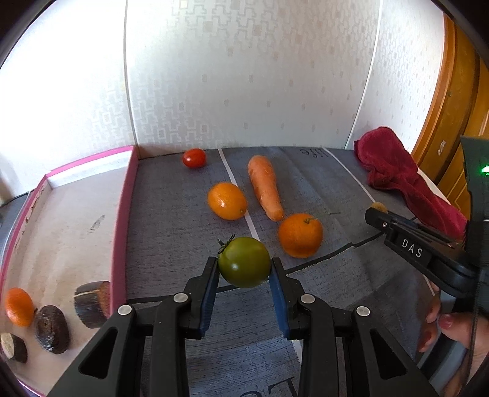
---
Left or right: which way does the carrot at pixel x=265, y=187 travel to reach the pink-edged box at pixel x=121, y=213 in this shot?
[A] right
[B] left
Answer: [B]
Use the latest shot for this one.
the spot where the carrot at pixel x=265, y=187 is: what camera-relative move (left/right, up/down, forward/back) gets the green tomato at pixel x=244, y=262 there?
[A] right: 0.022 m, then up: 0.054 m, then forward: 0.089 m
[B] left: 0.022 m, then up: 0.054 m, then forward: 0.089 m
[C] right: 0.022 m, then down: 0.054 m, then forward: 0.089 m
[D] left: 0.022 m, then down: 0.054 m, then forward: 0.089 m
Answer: [A]
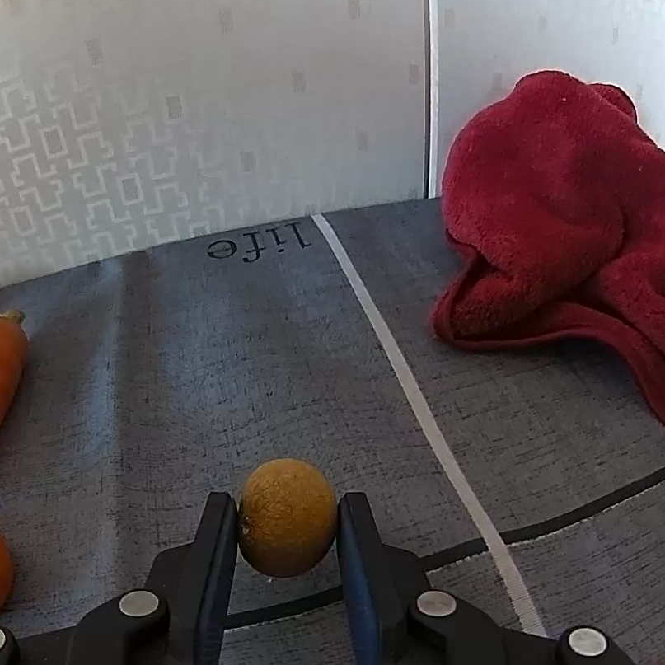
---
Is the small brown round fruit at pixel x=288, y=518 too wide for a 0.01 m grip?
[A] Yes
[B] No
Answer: [A]
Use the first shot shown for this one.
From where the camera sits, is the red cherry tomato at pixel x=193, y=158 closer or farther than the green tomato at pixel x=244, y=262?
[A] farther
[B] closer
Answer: [A]
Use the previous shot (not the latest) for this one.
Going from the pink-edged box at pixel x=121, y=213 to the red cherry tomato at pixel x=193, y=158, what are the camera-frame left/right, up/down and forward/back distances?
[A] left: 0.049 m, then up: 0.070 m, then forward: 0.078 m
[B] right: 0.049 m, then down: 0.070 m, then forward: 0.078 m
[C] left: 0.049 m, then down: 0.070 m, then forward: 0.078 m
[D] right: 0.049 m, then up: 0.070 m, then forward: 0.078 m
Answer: [D]
